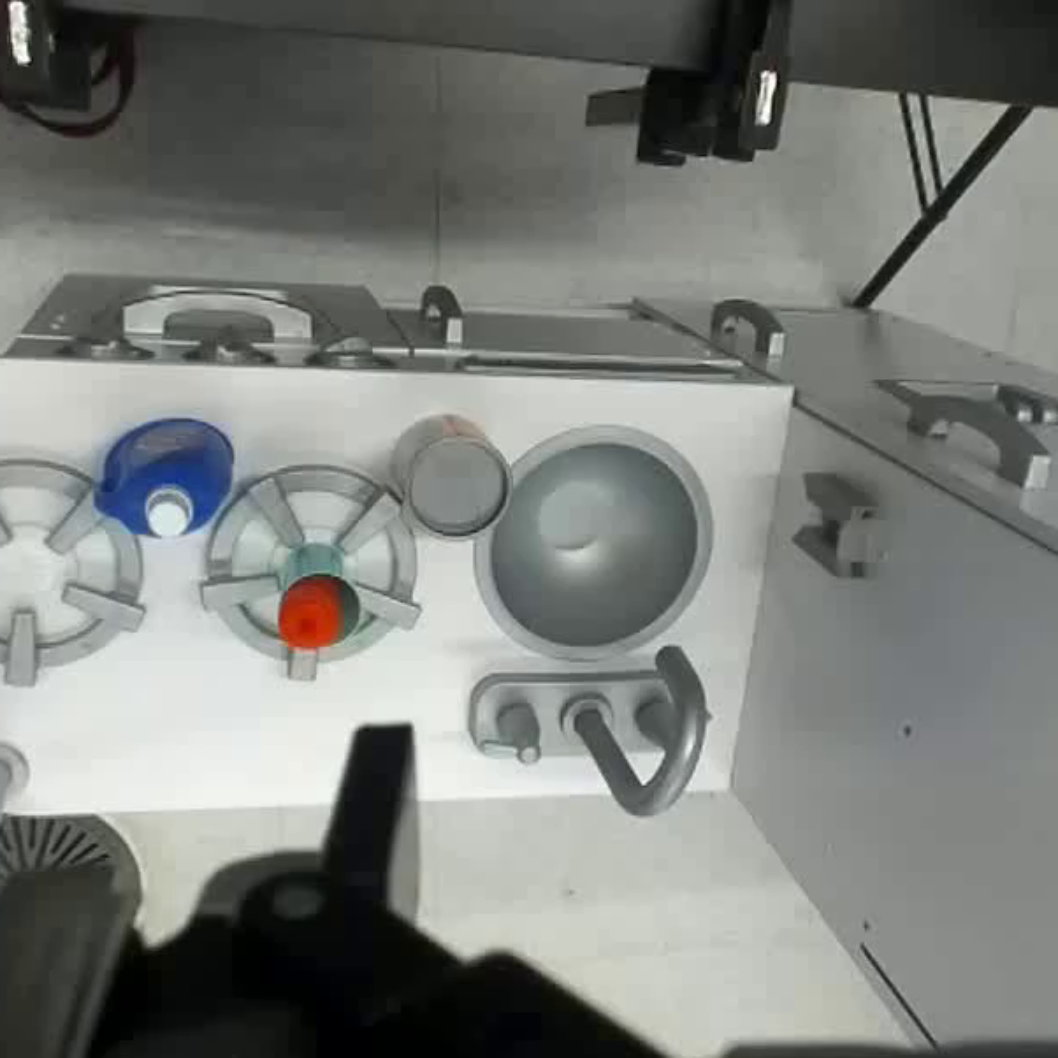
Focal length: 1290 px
(1) will need to grip the metal can at x=450, y=471, how wide is it
Solution: 2.5 in
